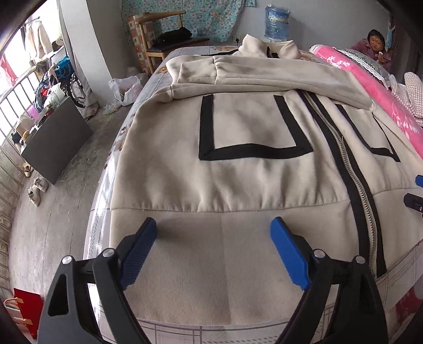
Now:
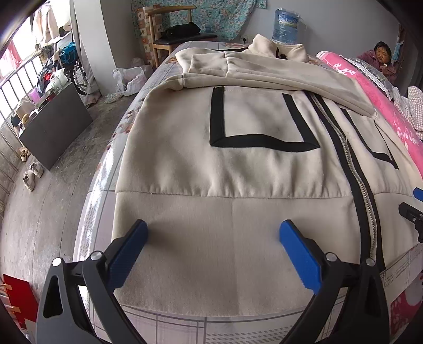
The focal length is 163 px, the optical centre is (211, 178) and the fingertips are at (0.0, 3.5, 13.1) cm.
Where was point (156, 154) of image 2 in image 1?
[147, 171]
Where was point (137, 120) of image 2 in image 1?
[128, 138]
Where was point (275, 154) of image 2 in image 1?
[265, 163]
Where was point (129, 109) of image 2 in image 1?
[123, 125]
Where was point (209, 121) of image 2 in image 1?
[199, 133]
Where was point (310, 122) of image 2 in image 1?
[303, 123]
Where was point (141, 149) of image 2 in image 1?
[132, 166]
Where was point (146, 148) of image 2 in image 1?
[137, 165]
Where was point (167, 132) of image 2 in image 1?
[158, 147]
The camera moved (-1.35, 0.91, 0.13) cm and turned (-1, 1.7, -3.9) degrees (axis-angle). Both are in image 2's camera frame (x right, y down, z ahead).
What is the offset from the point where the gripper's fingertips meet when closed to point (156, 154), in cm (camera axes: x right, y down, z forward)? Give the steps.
Match in image 1: (147, 171)
Lens distortion: too large to triangulate
Depth by eye ~ 13.7 cm
Right of the camera ~ -4.9 cm
Down from the camera ~ -2.1 cm
Offset = (right, down, depth) - fingertips = (-4.9, -2.1, 13.7) - (0.0, 3.5, 13.1) = (-4.9, -5.6, 0.6) cm
Between the fingers? no
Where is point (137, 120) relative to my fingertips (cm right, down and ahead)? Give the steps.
Match in image 1: (128, 138)
Lens distortion: noticeable, but triangulation still works here
With the camera's turn undone = (128, 138) rotated by (1, -1.7, 3.9) degrees = (124, 128)
Shift in x = 124 - 137 = -13 px
Pixels from centre = 124 - 211 = -87 px
Depth = (focal length * move right - pixels from centre * move ahead) / shift = (163 * (-1.35) - (-87) * 0.13) / (-13) = (-220.05 - (-11.31)) / (-13) = -208.74 / (-13) = 16.1 cm
Right of the camera ~ -8.4 cm
Down from the camera ~ -6.4 cm
Offset = (right, down, depth) - fingertips = (-8.4, -6.4, 16.1) - (0.0, 3.5, 13.1) = (-8.4, -9.9, 3.0) cm
Between the fingers? no
